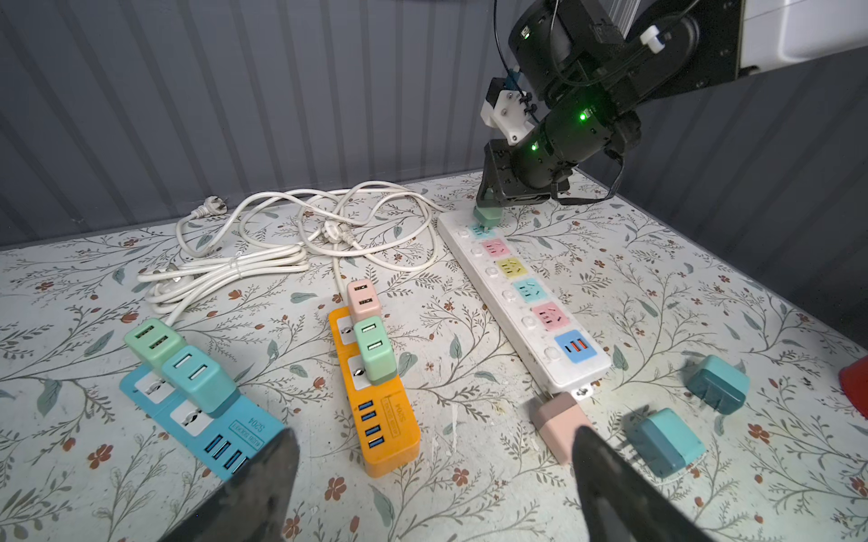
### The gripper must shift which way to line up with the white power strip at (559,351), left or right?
Right

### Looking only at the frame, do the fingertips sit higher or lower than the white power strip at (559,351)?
Lower

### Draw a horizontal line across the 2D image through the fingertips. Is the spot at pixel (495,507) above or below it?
Below

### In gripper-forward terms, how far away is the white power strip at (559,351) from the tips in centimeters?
19.2 cm

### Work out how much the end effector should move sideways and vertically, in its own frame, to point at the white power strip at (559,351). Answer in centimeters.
Right 13.6 cm; down 13.0 cm

